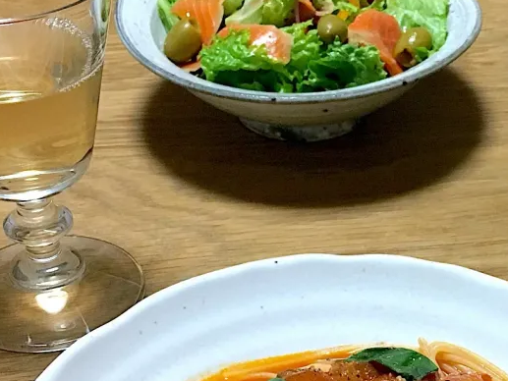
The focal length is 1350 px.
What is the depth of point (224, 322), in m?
0.539
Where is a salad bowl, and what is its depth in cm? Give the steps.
Location: (278, 103)
Opposite edges: (122, 40), (454, 59)
Size in the image = √((454 - 122)² + (59 - 40)²) = 333 px
Actual size ≈ 16.2 cm
Depth = focal length × actual size / size in the image = 1350 × 16.2 / 333 = 65.7 cm
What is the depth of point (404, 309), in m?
0.549
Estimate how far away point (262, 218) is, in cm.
63.2
